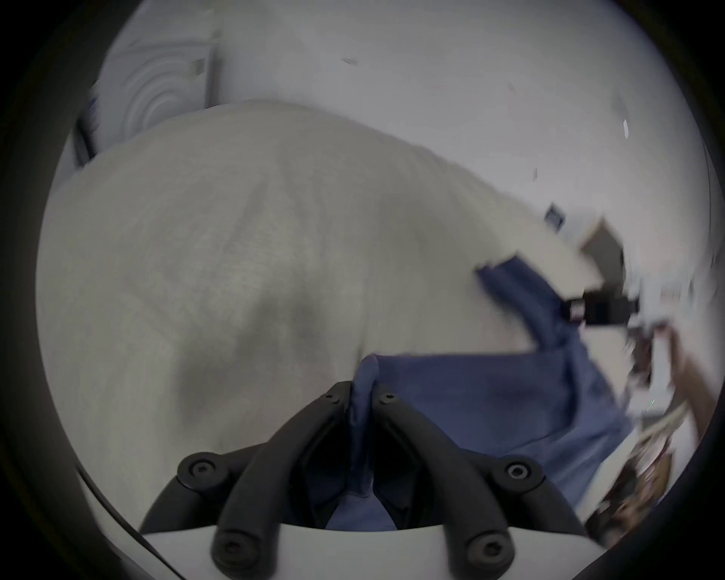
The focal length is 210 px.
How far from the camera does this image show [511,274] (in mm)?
235

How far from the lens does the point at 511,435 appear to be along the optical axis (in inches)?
4.83

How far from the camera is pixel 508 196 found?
0.731m

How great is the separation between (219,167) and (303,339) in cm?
25.0

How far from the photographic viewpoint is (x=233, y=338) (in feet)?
0.357

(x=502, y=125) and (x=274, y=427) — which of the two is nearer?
(x=274, y=427)

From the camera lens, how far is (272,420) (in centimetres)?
9.2

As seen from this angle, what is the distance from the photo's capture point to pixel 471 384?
0.466 feet

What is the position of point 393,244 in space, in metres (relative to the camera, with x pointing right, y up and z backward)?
(0.030, 0.045, -0.205)

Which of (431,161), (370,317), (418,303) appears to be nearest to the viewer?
(370,317)

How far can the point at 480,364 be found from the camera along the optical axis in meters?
0.154

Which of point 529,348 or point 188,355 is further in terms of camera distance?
point 529,348

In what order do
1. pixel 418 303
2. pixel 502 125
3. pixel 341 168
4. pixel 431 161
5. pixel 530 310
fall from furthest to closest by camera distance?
pixel 502 125
pixel 431 161
pixel 341 168
pixel 530 310
pixel 418 303

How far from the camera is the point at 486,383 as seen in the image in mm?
146

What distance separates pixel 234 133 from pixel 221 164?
0.163m

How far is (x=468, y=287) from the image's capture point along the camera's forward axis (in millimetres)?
208

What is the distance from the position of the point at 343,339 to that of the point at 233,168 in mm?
247

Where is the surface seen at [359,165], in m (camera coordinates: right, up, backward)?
(-0.005, 0.199, -0.305)

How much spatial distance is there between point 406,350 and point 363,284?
59 millimetres

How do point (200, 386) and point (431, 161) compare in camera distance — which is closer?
point (200, 386)

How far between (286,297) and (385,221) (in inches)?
5.53

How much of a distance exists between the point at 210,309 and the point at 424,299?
0.161m

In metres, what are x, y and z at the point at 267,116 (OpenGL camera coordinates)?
(-0.257, 0.471, -0.415)
